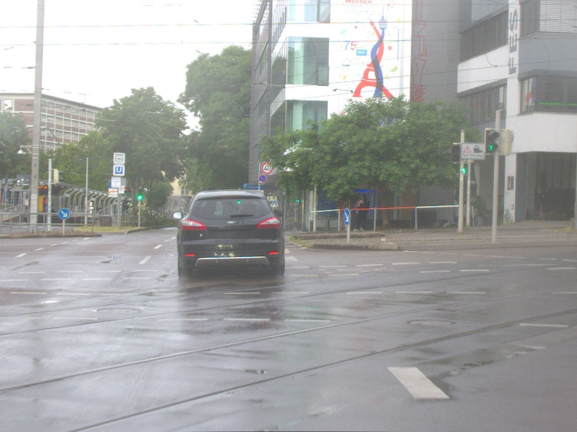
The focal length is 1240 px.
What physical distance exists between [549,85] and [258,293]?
3336cm

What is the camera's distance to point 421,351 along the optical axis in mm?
11798

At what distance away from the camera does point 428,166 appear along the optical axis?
2096 inches

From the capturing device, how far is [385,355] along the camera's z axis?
11.3 meters

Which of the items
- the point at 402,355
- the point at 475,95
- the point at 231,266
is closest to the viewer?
the point at 402,355

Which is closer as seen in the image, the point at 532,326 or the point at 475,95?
the point at 532,326

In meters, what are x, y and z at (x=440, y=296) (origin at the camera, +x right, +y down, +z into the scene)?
(2.11, 1.10, 17.11)

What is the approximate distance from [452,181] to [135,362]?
42.9m

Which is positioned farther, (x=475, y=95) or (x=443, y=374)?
(x=475, y=95)

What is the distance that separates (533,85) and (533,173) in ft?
11.7

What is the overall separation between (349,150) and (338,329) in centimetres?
4121

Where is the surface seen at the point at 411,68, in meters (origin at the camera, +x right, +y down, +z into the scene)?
(6.05, -7.20, 60.90)

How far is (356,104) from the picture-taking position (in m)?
60.8

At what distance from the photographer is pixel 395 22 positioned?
6080 centimetres

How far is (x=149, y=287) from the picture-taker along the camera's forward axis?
1879cm

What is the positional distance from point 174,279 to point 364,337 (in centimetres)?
734

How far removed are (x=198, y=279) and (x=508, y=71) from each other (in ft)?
118

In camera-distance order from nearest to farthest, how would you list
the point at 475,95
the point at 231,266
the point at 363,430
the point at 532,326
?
the point at 363,430 < the point at 532,326 < the point at 231,266 < the point at 475,95

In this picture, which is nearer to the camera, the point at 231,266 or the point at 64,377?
the point at 64,377

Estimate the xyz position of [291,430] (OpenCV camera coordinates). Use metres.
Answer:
(0.02, 1.37, 7.94)

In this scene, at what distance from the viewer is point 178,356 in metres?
11.2

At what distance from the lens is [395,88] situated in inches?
2396

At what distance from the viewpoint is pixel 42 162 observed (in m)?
54.3
